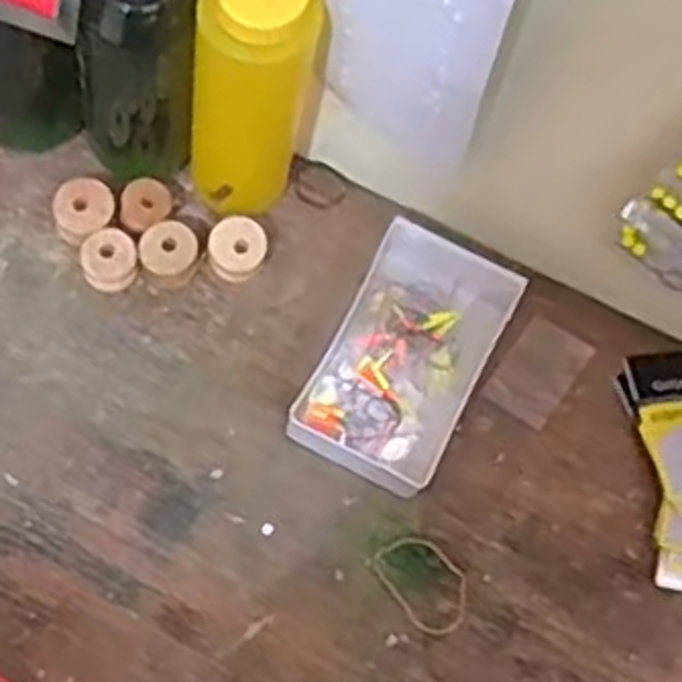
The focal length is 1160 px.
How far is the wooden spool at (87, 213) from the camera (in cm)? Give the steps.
Edge pixels: (77, 176), (77, 243)
Physical span ≈ 3.9 cm
Span in the image = 243 − 176 = 67 px
Depth = focal length × physical span / span in the image = 1160 × 3.9 / 67 = 67.5 cm
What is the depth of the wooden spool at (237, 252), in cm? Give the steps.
Edge pixels: (237, 215), (237, 281)
Physical span ≈ 3.8 cm
Span in the image = 281 − 215 = 66 px
Depth = focal length × physical span / span in the image = 1160 × 3.8 / 66 = 66.8 cm
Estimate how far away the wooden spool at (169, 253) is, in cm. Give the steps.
Edge pixels: (169, 219), (169, 287)
Physical span ≈ 4.0 cm
Span in the image = 287 − 219 = 68 px
Depth = focal length × physical span / span in the image = 1160 × 4.0 / 68 = 68.2 cm
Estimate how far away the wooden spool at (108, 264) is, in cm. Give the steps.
Edge pixels: (108, 226), (108, 293)
Physical span ≈ 3.9 cm
Span in the image = 293 − 226 = 67 px
Depth = focal length × physical span / span in the image = 1160 × 3.9 / 67 = 67.5 cm
